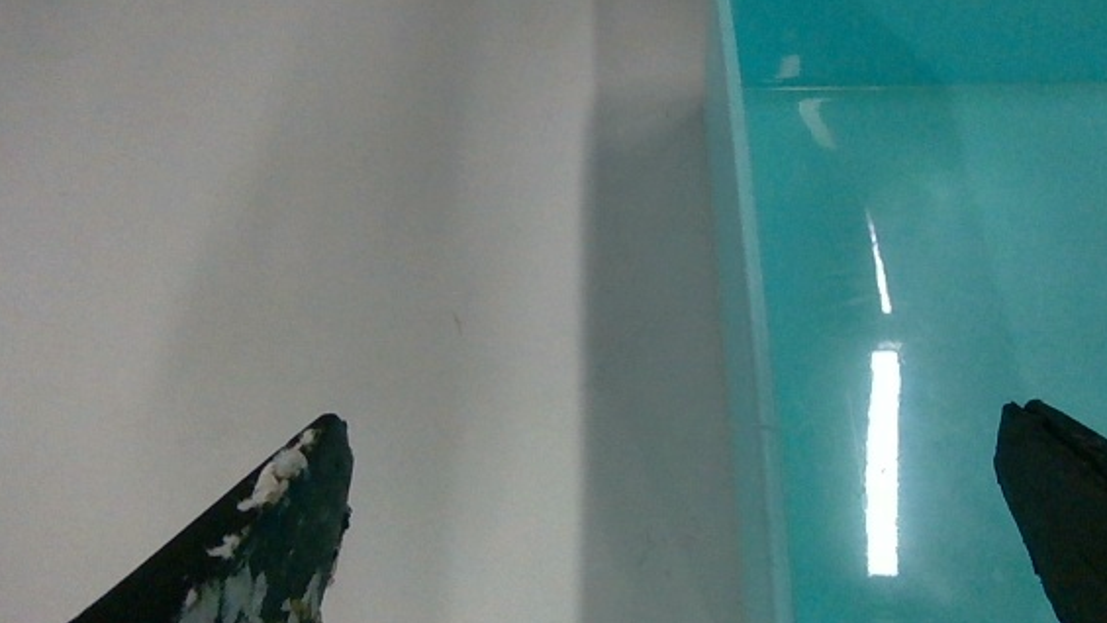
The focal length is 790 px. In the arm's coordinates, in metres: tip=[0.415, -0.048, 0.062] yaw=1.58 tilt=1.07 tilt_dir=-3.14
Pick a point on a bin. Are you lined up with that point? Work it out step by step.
Bin: pixel (882, 422)
Going straight down, the gripper lands at: (657, 593)
Error right in the image ≈ 0.073 m
Error up in the image ≈ 0.048 m
Image right, in the arm's axes = (cos(yaw), sin(yaw)) = (cos(1.58), sin(1.58)) = (-0.009, 1.000)
Image up, in the arm's axes = (-sin(yaw), cos(yaw)) = (-1.000, -0.009)
Move = error right · image right + error up · image up = 0.073 · (-0.009, 1.000) + 0.048 · (-1.000, -0.009) = (-0.049, 0.073) m
New position = tip + move = (0.415, -0.048) + (-0.049, 0.073) = (0.366, 0.025) m
Distance to move = √((-0.049)² + 0.073²) = 0.088 m
Lined up (within 0.02 m)? 0.088 ≥ 0.02, so no
